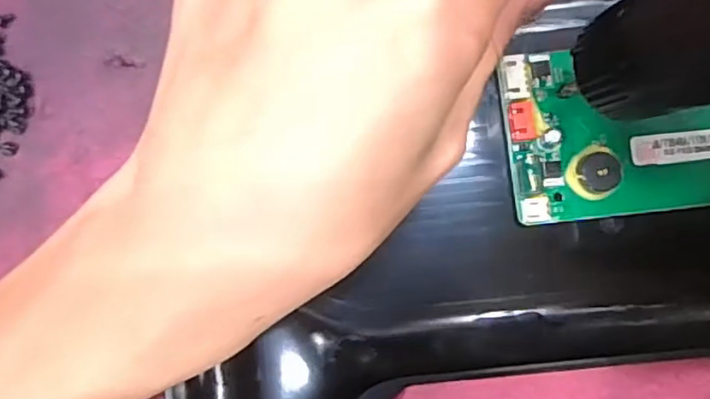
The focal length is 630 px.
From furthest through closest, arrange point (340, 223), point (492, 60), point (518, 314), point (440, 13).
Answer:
point (518, 314)
point (492, 60)
point (340, 223)
point (440, 13)

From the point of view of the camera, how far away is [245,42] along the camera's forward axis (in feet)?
0.435

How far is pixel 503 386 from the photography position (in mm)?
224

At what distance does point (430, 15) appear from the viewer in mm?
116

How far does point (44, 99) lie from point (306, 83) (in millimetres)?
149

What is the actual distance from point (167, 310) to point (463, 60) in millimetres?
85

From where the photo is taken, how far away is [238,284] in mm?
142

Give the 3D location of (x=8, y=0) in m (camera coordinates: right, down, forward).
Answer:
(-0.130, -0.075, 0.232)

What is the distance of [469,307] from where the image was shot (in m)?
0.251

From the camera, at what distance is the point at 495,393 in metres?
0.224

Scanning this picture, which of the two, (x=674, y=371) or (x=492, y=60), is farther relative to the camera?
(x=674, y=371)

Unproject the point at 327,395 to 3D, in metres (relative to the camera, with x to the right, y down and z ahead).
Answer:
(-0.009, 0.065, 0.215)

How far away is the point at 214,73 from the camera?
0.138m

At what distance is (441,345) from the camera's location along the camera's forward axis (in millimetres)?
223

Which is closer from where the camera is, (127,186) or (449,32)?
(449,32)

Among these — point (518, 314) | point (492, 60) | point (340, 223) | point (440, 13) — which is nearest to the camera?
point (440, 13)

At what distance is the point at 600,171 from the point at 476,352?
0.076 m

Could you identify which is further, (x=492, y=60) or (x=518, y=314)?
(x=518, y=314)

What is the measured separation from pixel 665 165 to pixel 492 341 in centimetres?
8.6

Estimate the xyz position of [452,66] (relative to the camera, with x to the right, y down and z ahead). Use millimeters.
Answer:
(19, -26, 122)

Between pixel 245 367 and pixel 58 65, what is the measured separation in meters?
0.131

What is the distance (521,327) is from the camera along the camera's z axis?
224 millimetres
